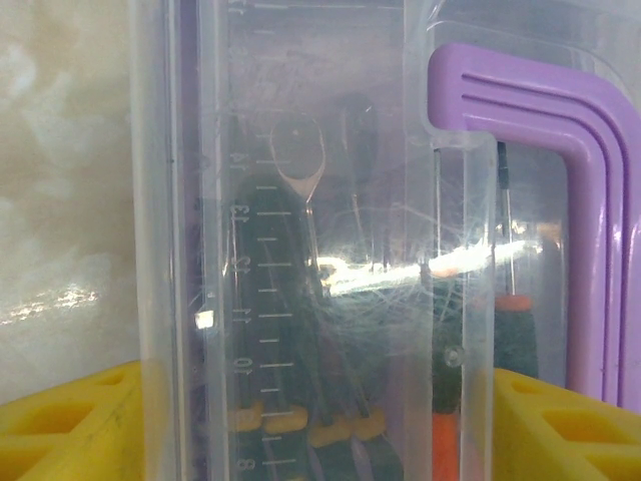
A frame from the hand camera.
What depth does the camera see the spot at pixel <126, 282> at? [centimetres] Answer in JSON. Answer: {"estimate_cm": 18.3}
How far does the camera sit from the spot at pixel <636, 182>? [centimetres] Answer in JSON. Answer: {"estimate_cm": 9.7}
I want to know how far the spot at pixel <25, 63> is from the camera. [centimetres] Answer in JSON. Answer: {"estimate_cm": 16.5}
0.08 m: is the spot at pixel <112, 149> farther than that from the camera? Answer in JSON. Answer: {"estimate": true}
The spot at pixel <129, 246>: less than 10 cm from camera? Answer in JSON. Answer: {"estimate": false}
